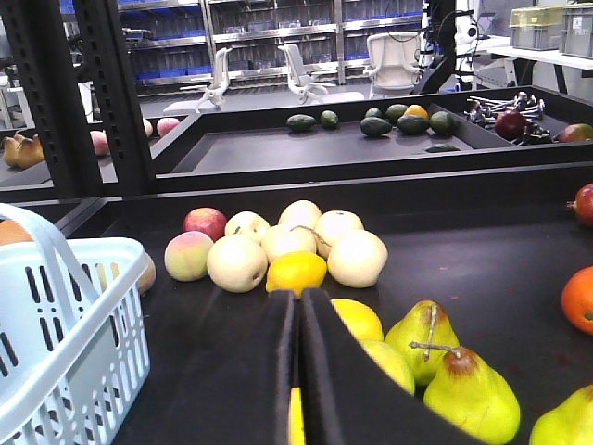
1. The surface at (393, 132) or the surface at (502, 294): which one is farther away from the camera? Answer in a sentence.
Between the surface at (393, 132) and the surface at (502, 294), the object deeper in the scene is the surface at (393, 132).
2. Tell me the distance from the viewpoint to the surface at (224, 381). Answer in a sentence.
The camera is separated from the surface at (224, 381) by 3.0 in.
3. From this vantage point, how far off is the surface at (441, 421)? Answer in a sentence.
Measured from the camera, the surface at (441, 421) is 2.6 in away.
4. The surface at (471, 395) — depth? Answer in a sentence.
Along the camera's viewing axis, the surface at (471, 395) is 14.8 in out.
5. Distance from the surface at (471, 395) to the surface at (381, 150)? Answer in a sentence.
A straight line from the surface at (381, 150) to the surface at (471, 395) would be 37.2 in long.
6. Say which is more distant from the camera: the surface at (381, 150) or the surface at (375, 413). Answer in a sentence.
Between the surface at (381, 150) and the surface at (375, 413), the object deeper in the scene is the surface at (381, 150).
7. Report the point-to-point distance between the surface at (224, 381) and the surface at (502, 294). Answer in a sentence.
The vector from the surface at (224, 381) to the surface at (502, 294) has a length of 23.8 in.
